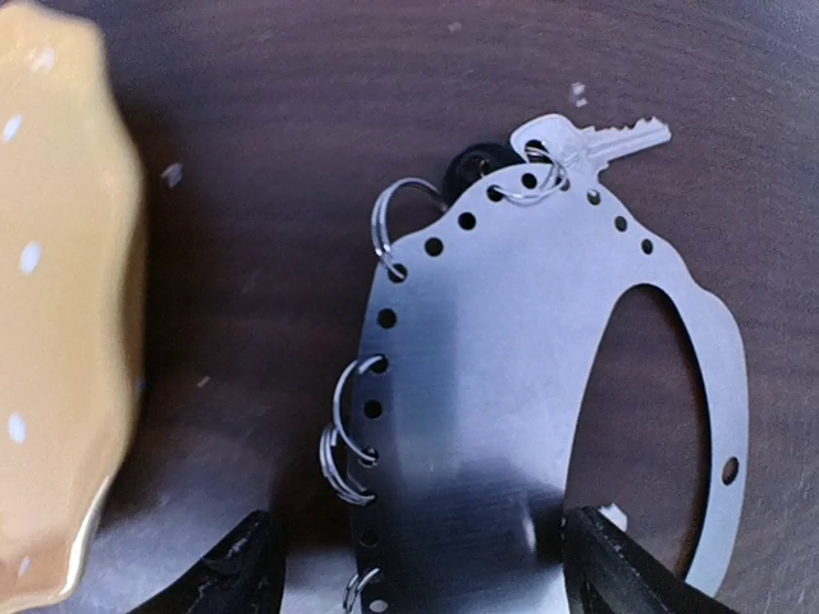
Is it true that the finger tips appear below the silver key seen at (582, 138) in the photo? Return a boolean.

true

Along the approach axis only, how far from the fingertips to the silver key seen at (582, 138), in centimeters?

5.2

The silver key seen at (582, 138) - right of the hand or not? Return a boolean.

true

